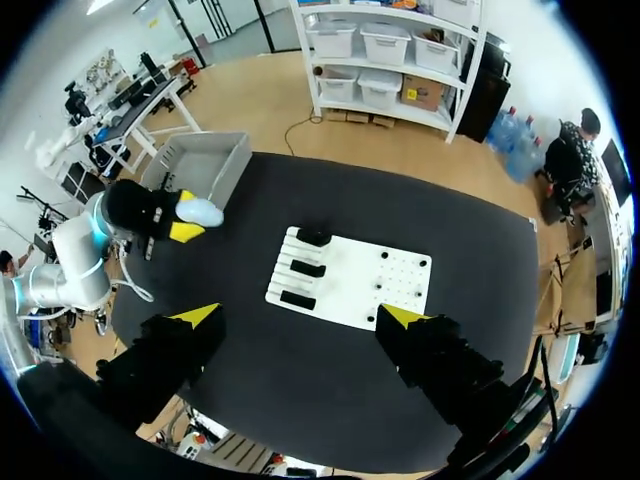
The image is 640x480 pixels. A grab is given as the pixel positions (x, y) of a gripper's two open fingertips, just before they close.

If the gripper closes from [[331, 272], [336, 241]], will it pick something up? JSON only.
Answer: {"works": false, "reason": "blocked"}

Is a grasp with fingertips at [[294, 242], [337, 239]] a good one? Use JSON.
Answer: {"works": true}

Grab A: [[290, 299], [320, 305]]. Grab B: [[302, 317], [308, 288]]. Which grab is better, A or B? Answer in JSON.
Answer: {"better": "B", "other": "finger_hits_object"}

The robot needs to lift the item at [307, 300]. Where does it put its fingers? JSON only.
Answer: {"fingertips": [[296, 311], [303, 290]]}

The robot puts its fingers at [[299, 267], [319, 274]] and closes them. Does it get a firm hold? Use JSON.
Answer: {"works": false, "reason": "too_narrow"}

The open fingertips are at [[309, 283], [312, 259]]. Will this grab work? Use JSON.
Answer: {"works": true}

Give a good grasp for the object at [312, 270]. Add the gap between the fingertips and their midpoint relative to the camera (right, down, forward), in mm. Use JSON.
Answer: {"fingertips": [[306, 281], [312, 260]], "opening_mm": 41, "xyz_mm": [3, 68, 383]}

